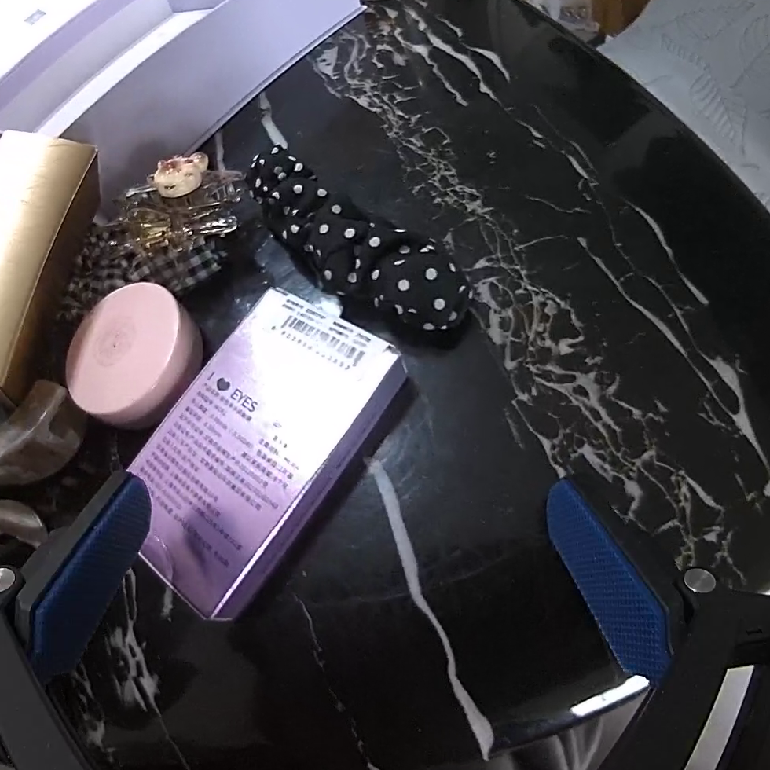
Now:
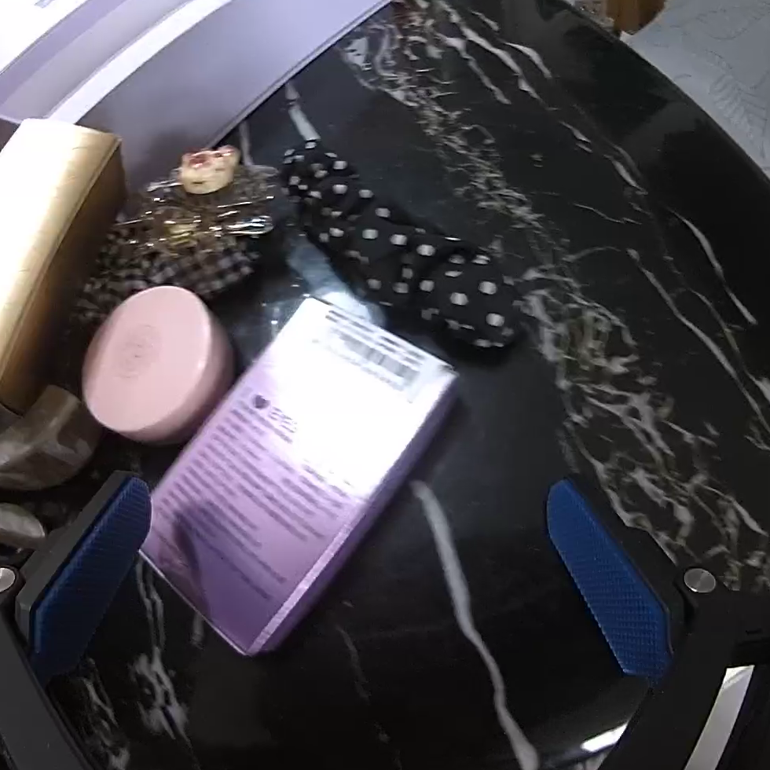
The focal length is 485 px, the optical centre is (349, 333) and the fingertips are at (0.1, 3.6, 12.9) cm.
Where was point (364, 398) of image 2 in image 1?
[316, 377]
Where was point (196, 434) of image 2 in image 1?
[166, 415]
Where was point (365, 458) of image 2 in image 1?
[315, 432]
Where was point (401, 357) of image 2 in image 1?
[350, 340]
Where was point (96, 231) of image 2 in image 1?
[79, 235]
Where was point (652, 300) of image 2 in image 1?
[601, 284]
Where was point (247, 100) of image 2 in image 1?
[222, 110]
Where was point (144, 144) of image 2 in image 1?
[124, 154]
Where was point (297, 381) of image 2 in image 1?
[256, 364]
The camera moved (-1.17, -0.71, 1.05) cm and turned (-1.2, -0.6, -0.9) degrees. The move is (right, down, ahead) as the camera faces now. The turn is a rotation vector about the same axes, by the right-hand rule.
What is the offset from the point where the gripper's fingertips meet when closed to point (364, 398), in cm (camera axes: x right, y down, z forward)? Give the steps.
In image 1: (316, 377)
Lens distortion: small
Without the rotation = (316, 377) rotated by (1.2, 0.6, 0.9) degrees = (321, 366)
Disparity in x = 321 - 364 = -43 px
Pixels from centre = 321 - 349 = -28 px
Depth = (focal length · move right - pixels from centre · move ahead) / disparity = (485 · (-1.17) - (-28) · 1.05) / (-43) = (-567.45 - (-29.4)) / (-43) = -538.05 / (-43) = 12.5 cm
Right of the camera = (x - centre x) · depth / focal length = (364 - 349) · 12.5 / 485 = 0.4 cm
Down from the camera = (y - centre y) · depth / focal length = (398 - 333) · 12.5 / 485 = 1.7 cm
Offset = (right, down, depth) - fingertips = (0.4, 1.7, 12.5) - (0.1, 3.6, 12.9) = (0.3, -1.9, -0.4) cm
Between the fingers? no
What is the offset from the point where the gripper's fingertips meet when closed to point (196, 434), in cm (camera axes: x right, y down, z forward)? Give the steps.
In image 1: (166, 415)
Lens distortion: small
Without the rotation = (166, 415) rotated by (1.2, 0.6, 0.9) degrees = (171, 401)
Disparity in y = 401 - 434 = -33 px
Pixels from centre = 401 - 333 = 68 px
Depth = (focal length · move down - pixels from centre · move ahead) / disparity = (485 · (-0.71) - 68 · 1.05) / (-33) = (-344.35 - 71.4) / (-33) = -415.75 / (-33) = 12.6 cm
Right of the camera ≈ -4.2 cm
Down from the camera ≈ 2.8 cm
Offset = (right, down, depth) - fingertips = (-4.2, 2.8, 12.6) - (0.1, 3.6, 12.9) = (-4.3, -0.8, -0.3) cm
Between the fingers? maybe
